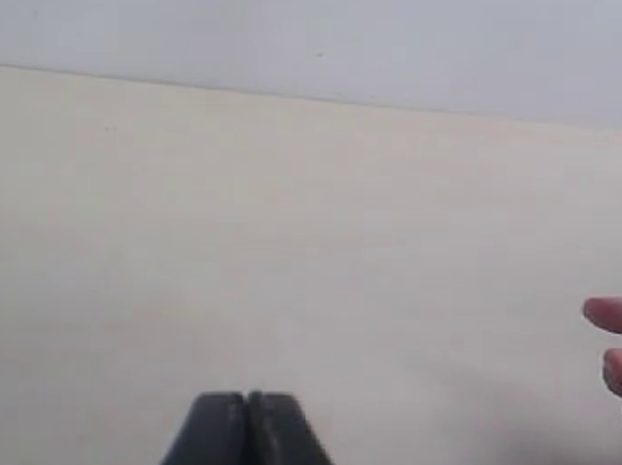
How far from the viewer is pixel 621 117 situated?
98.7 centimetres

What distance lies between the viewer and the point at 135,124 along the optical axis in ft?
2.083

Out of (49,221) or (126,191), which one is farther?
(126,191)

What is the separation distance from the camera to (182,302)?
0.495 m

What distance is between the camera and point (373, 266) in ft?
1.964

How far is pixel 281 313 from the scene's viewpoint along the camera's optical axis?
20.52 inches

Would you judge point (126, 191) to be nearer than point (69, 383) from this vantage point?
No

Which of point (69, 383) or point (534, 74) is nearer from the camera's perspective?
point (69, 383)

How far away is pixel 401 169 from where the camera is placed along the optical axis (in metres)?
0.731

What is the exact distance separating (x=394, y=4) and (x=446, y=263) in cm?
24.6

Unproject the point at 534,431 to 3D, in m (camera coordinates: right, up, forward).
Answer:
(0.127, -0.114, 0.520)

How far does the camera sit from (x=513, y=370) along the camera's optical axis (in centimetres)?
56.1

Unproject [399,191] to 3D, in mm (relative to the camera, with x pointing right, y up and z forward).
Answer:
(69, 33, 701)

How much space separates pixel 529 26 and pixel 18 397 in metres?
0.614

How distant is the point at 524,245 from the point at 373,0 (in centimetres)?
23.6

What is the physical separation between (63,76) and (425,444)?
0.381 meters

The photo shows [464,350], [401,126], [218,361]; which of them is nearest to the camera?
[218,361]

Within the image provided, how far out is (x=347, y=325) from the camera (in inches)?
21.10

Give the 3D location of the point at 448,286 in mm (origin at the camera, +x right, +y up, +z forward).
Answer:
(93, -37, 613)

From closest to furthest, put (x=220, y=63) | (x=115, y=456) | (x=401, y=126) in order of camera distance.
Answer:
(x=115, y=456) < (x=220, y=63) < (x=401, y=126)

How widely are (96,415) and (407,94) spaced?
509 mm

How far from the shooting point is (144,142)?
24.44 inches

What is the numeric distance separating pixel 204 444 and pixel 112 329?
37.1 cm
